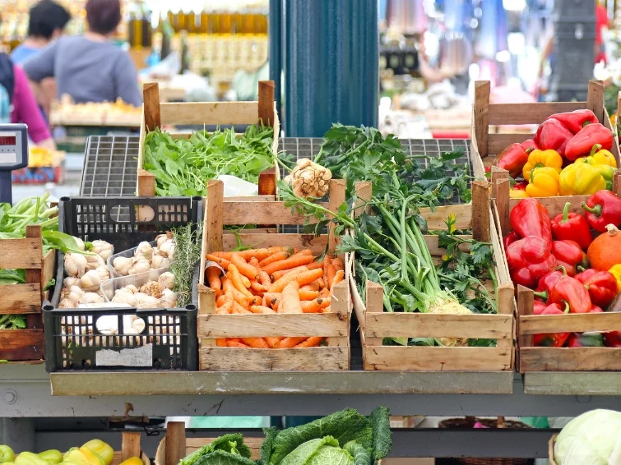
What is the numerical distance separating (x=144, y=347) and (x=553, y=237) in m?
1.29

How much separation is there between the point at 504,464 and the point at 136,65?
7492 millimetres

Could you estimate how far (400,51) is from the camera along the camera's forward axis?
9.78 m

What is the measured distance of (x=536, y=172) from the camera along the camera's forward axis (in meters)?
3.22

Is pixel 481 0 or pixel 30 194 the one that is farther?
pixel 481 0

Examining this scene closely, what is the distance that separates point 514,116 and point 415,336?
146 cm

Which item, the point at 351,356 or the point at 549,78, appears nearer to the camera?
the point at 351,356

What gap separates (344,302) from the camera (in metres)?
2.45

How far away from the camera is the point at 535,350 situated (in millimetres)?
2494

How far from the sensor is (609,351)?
2494 mm

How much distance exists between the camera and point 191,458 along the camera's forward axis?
7.94 feet

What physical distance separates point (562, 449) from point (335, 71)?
2146mm

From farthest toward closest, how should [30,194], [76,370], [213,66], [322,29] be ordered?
[213,66]
[30,194]
[322,29]
[76,370]

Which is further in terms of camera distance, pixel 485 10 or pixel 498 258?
pixel 485 10

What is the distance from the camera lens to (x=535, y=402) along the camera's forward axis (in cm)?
265

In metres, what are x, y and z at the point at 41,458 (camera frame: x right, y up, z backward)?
(-0.72, -0.61, -2.66)

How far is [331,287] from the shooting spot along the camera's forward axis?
2685 millimetres

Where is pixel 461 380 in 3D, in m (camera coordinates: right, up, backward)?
(0.39, -0.38, -2.51)

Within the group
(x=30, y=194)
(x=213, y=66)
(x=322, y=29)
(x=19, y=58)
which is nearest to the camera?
(x=322, y=29)

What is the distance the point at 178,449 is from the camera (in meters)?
2.72

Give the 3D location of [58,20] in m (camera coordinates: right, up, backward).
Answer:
(-2.00, 1.69, -7.86)

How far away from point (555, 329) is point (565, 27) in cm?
613

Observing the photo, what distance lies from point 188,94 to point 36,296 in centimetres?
662
